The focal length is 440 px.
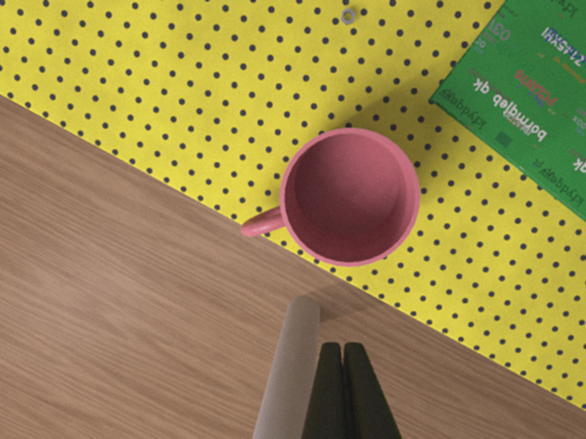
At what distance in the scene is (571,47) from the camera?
30.4 cm

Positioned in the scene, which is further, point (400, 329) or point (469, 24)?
point (400, 329)

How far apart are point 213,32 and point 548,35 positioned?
0.246 m

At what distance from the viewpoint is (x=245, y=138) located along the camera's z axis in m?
0.351

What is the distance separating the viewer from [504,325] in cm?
36.0

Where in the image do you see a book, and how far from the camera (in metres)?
[580,91], 0.309 metres

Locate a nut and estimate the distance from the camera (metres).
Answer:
(346, 12), 0.323 metres

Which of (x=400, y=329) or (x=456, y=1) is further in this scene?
(x=400, y=329)

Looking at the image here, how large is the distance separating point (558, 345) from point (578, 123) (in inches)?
7.23

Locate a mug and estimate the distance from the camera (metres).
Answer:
(345, 198), 0.348 metres

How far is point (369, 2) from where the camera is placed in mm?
323

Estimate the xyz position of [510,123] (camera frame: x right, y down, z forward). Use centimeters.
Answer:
(16.2, -7.1, 31.8)

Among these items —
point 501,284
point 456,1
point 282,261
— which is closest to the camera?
point 456,1

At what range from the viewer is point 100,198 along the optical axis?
3.868ft

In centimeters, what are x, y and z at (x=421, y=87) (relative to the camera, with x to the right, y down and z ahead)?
(9.9, -10.2, 33.1)

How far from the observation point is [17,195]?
1198 mm

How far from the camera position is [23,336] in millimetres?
1276

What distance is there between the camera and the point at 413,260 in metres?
0.356

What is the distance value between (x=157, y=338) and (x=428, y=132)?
1.103 m

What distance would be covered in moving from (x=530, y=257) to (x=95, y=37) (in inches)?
15.26
